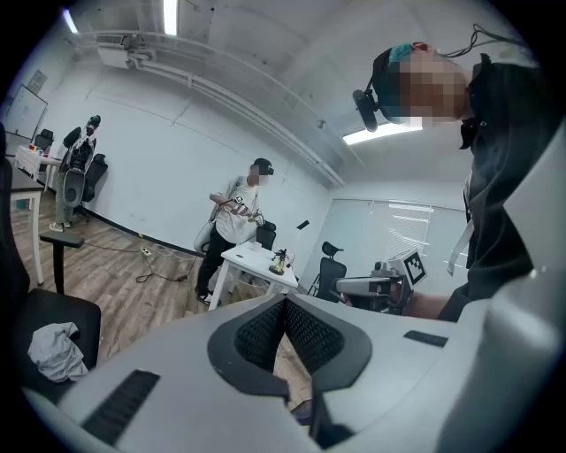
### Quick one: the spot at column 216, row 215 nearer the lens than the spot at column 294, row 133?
yes

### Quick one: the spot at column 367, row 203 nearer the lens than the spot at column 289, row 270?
no

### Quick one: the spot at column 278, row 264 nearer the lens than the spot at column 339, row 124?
yes

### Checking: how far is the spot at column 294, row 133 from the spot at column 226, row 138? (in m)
1.42 metres

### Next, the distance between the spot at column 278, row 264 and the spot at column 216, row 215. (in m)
0.76 metres

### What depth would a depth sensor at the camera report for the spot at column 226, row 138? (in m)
2.18 metres

